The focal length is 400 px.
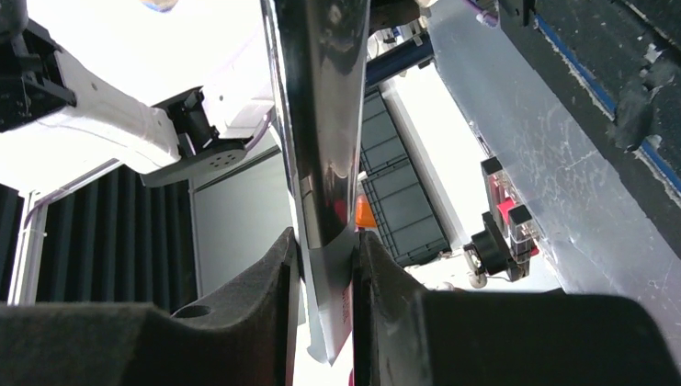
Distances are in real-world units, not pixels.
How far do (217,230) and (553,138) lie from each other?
3.272 meters

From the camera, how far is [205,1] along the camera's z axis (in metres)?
0.622

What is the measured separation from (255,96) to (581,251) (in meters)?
0.420

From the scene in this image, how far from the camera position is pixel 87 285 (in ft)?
7.929

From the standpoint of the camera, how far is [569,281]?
1.943ft

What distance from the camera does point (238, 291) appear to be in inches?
3.36

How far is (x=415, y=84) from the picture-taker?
2.733 m

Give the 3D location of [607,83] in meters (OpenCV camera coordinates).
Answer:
(0.171, -0.070, 0.246)

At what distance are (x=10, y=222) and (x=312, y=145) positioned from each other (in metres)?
2.805

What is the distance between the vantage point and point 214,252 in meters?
3.312

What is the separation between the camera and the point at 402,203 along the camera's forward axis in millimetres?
2431

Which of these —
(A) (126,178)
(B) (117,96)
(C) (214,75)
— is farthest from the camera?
(A) (126,178)

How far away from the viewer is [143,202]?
313.2 centimetres

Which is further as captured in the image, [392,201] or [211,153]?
[392,201]

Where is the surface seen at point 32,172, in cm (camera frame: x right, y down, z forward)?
(-63.7, -4.3, 83.6)

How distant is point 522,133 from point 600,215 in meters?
0.162

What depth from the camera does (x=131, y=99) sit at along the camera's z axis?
0.392 m

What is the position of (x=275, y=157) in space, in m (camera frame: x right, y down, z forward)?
(-0.567, -0.309, 3.500)

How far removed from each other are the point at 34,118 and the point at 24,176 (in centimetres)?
69.9

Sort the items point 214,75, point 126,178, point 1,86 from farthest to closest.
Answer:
1. point 126,178
2. point 214,75
3. point 1,86

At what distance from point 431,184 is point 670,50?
2278 mm

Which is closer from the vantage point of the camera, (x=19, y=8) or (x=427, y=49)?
(x=19, y=8)
